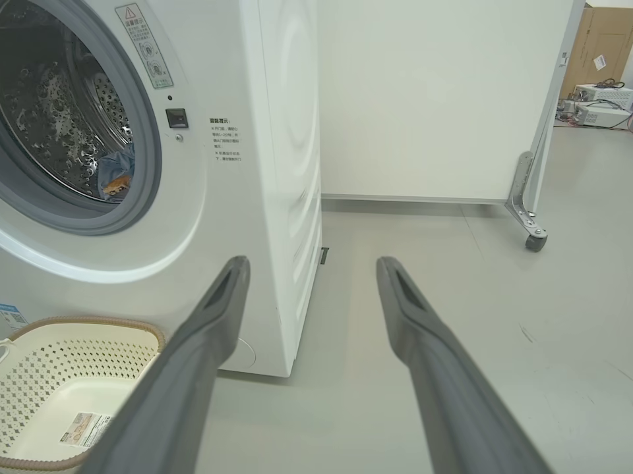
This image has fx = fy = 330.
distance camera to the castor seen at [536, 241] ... 86.9 centimeters
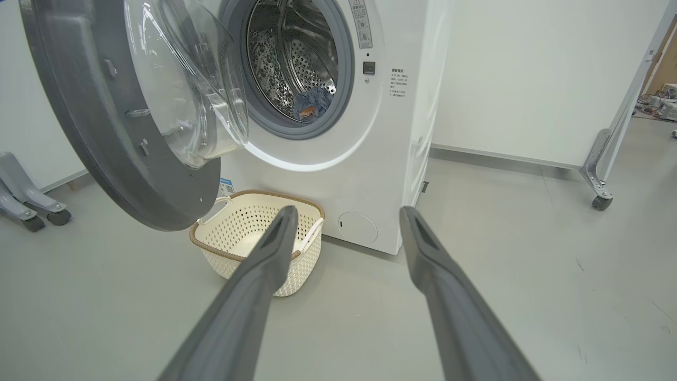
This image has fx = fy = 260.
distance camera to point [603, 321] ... 51.3 centimeters
